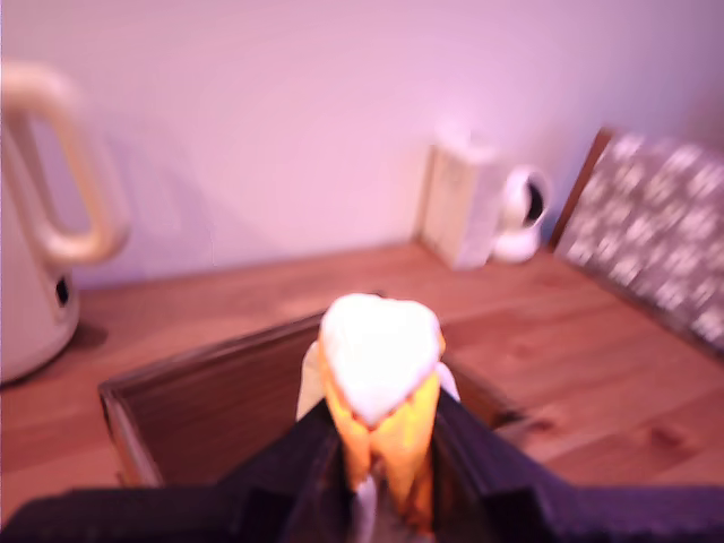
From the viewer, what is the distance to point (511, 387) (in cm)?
49.1

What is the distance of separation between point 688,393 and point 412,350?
52.3 centimetres

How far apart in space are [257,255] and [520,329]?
318mm

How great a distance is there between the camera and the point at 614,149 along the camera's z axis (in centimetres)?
62.6

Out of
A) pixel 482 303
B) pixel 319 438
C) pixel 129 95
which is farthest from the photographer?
pixel 482 303

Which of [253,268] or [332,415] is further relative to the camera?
[253,268]

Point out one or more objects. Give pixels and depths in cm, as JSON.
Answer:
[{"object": "squashed footbag", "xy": [379, 385], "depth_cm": 9.1}]

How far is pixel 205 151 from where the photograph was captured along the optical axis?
0.50m

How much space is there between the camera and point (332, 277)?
0.63 m

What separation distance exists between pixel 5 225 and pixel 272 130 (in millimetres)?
252

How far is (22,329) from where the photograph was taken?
40.9 centimetres

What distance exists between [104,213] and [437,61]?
370 mm

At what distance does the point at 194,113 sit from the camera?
0.48m

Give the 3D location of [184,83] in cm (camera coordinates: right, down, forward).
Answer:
(-16.1, -17.2, 45.8)

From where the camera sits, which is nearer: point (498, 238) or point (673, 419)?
point (673, 419)

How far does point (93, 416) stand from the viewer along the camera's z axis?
16.58 inches

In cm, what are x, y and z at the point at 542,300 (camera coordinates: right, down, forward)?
(21.8, 3.0, 63.0)

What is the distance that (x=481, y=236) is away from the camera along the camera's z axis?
63.8 centimetres
